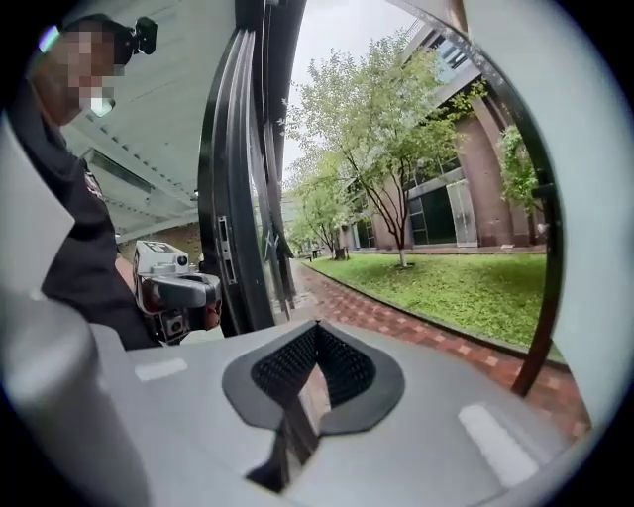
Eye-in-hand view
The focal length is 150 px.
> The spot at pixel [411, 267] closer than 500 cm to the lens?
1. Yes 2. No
1.
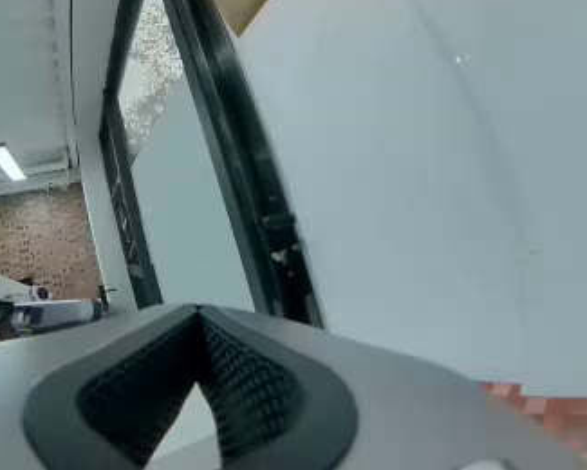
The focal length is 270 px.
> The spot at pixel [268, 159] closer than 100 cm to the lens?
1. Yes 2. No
1.
